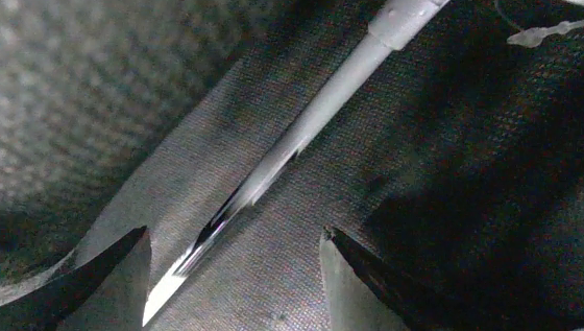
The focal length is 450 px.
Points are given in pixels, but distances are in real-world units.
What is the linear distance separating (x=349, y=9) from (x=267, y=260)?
9.9 cm

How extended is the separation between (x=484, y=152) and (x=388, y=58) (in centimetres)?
4.2

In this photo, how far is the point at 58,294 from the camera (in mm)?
84

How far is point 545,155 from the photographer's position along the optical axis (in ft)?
0.428

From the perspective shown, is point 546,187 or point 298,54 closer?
point 546,187

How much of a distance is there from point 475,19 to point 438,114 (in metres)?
0.028

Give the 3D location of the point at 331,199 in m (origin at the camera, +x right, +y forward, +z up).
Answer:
(0.014, 0.167, -0.013)

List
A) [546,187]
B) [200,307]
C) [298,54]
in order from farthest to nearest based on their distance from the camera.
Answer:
[200,307] > [298,54] > [546,187]

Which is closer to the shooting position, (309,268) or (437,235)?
(437,235)

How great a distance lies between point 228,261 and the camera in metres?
0.193

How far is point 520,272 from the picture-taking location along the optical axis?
13.5cm

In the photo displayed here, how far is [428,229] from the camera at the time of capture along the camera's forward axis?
149mm

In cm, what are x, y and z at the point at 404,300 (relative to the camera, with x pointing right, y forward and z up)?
(2.1, 8.8, -2.6)

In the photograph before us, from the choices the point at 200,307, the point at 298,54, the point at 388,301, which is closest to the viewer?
the point at 388,301

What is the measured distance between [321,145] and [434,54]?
0.157 ft

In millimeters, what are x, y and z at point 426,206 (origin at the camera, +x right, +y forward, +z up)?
(42, 149, -13)

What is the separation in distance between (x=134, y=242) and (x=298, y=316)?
0.268ft

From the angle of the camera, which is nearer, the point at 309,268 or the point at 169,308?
the point at 309,268

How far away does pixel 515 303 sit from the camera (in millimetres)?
135

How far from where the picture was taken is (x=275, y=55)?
180 mm

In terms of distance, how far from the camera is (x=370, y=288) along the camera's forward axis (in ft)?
0.311

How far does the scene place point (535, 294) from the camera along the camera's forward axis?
0.133m

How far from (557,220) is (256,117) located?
0.360ft
